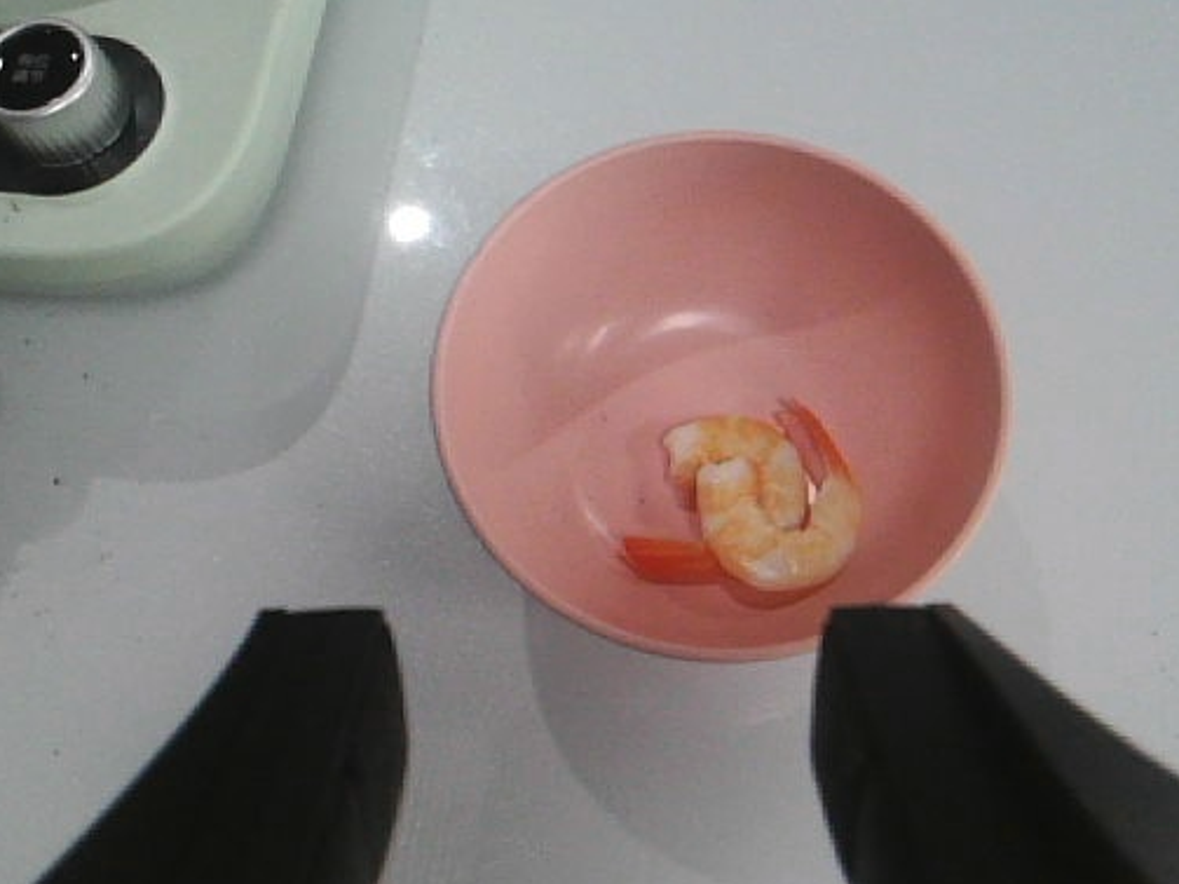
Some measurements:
Suppose the picture is shown in a mirror. Does the shrimp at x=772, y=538 then appear on the left?
yes
Sorting detections by x descending, would the shrimp come before or after an object sitting exactly at the image centre?
before
